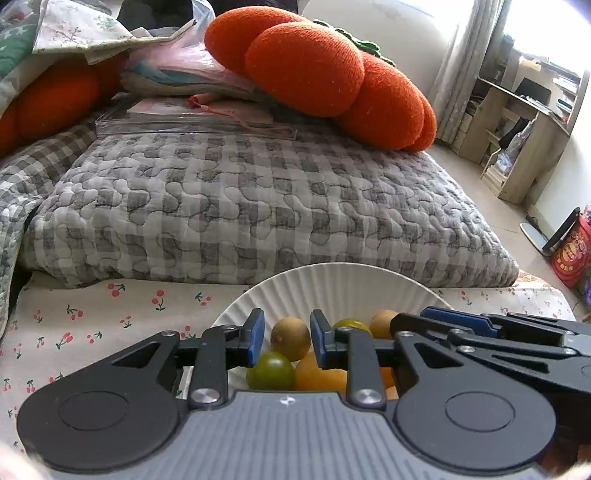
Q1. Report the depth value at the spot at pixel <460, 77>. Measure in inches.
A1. 56.9 in

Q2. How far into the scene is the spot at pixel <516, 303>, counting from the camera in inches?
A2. 10.5 in

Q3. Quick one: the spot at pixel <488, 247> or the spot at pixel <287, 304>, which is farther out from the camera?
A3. the spot at pixel <488, 247>

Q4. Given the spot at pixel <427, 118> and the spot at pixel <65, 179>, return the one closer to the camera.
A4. the spot at pixel <65, 179>

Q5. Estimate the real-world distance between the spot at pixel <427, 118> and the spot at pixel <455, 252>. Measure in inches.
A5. 7.8 in

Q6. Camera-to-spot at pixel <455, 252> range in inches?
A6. 10.0 in

